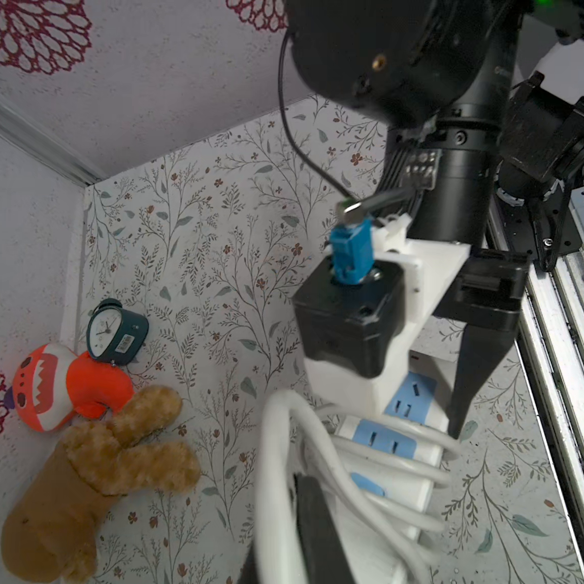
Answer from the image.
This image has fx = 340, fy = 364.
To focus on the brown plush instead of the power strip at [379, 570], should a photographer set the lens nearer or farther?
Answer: farther
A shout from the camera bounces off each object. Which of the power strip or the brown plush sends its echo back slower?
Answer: the brown plush
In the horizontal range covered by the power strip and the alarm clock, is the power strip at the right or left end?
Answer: right
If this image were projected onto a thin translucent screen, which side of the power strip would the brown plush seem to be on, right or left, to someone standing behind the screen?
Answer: right
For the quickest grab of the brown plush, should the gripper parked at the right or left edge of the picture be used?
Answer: left
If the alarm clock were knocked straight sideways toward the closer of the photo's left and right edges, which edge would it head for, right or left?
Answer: left
